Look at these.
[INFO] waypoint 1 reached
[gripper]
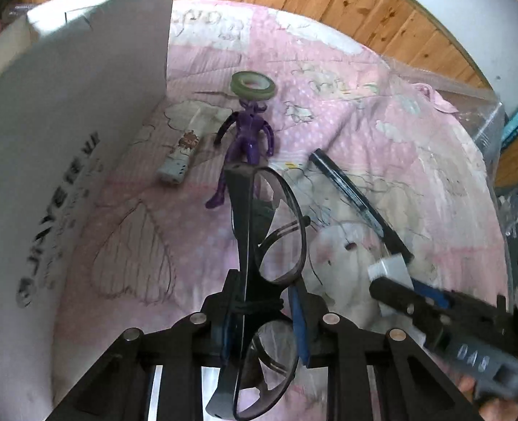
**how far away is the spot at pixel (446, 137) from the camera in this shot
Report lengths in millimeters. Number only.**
375

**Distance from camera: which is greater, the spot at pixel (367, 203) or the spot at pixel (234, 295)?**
spot at pixel (367, 203)

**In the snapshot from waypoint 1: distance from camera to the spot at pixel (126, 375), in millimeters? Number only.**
43

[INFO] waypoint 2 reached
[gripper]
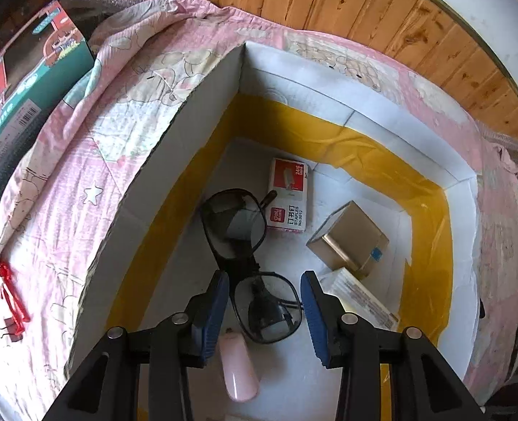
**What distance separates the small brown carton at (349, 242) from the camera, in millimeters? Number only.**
166

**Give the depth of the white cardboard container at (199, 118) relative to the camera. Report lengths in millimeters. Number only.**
116

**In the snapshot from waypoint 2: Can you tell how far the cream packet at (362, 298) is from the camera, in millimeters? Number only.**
146

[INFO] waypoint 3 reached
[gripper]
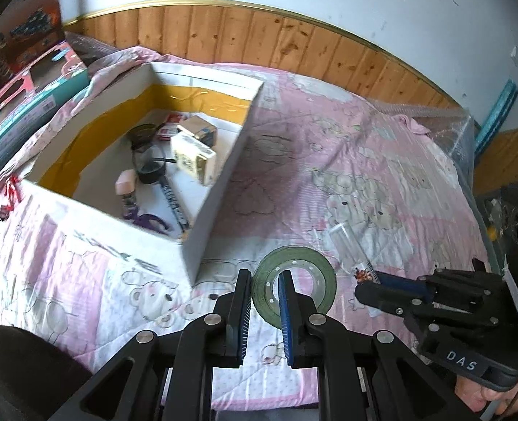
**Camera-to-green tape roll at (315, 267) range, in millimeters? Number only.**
116

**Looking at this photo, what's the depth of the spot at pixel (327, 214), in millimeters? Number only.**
354

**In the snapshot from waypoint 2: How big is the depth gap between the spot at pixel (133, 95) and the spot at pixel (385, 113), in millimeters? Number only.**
107

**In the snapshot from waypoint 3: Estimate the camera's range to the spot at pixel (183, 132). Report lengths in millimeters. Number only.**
314

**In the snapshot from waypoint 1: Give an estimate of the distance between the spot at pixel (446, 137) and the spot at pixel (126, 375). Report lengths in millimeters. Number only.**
635

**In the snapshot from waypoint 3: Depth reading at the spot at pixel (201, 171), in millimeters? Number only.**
311

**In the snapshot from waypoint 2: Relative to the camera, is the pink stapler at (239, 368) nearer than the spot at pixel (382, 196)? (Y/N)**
Y

